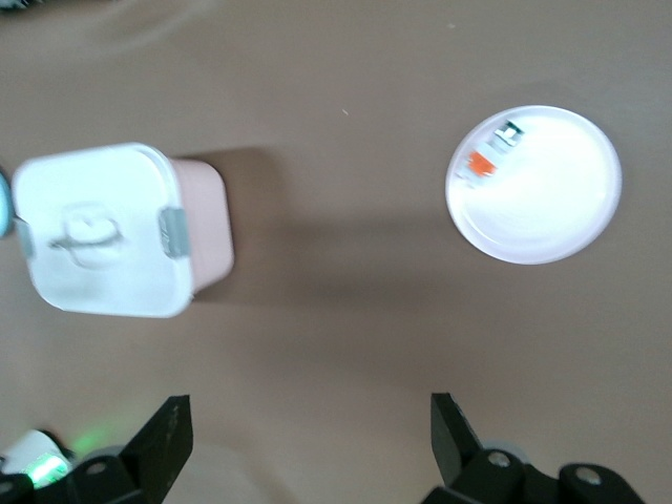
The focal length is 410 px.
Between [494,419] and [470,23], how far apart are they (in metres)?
0.519

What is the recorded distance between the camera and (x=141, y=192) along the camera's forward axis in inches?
20.98

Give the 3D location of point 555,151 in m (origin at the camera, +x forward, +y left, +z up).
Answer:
(0.473, -0.255, 0.120)

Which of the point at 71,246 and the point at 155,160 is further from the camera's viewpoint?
the point at 71,246

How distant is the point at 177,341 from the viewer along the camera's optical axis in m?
0.782

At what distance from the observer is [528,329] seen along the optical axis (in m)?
0.525

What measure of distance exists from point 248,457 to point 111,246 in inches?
18.40

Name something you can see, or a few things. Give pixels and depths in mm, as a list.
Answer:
- white box (100, 231): 582 mm

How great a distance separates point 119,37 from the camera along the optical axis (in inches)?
27.13

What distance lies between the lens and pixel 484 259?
20.90 inches

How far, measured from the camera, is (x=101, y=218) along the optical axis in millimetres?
577

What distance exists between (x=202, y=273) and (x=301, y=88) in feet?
0.994

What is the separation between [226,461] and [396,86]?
0.743m

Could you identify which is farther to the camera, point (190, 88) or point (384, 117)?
point (190, 88)

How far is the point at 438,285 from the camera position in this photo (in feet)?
1.841

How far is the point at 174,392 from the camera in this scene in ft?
2.668

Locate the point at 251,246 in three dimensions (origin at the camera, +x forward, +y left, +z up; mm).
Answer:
(670, 143, 12)
